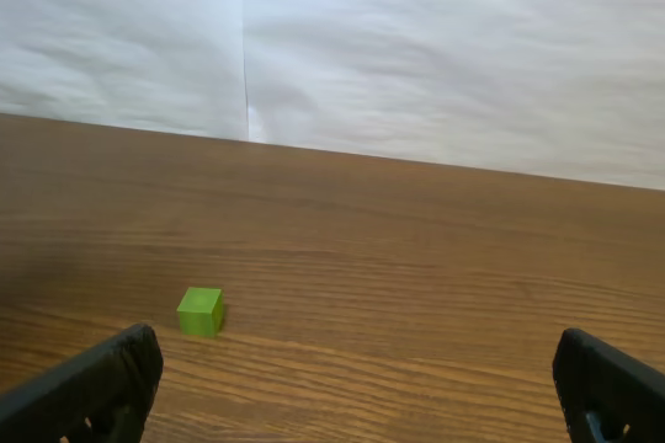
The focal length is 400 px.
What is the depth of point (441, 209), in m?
0.51
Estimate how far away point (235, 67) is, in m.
0.58
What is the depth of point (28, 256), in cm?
37.8
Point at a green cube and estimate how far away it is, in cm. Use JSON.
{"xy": [200, 309], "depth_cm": 30.7}
